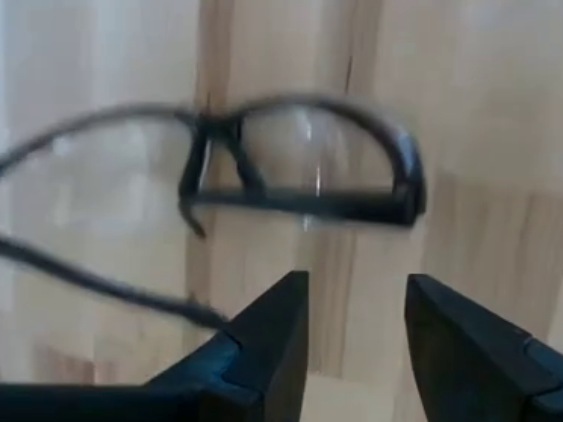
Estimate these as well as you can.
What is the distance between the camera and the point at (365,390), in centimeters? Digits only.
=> 17.7
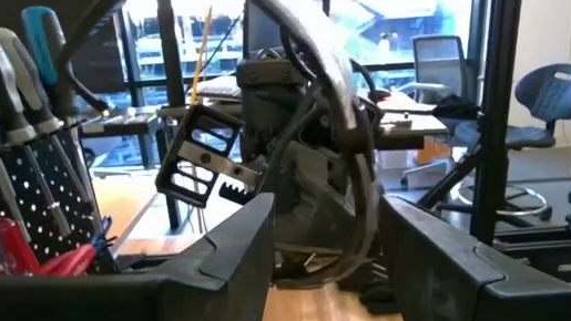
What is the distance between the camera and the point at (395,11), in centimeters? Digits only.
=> 303.5
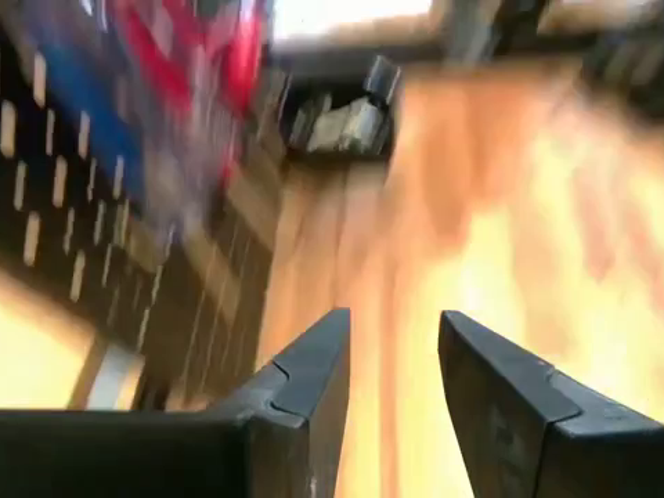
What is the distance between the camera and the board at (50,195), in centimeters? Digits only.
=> 15.6
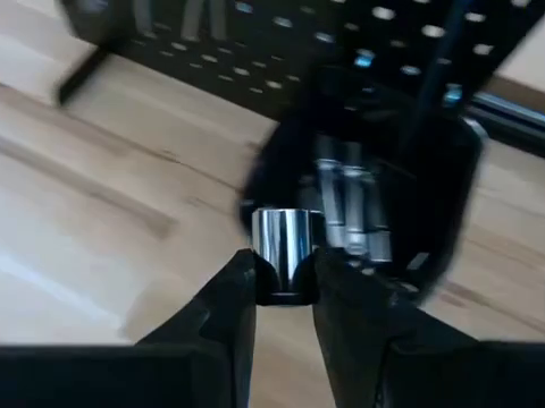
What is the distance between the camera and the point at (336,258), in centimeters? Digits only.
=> 9.3
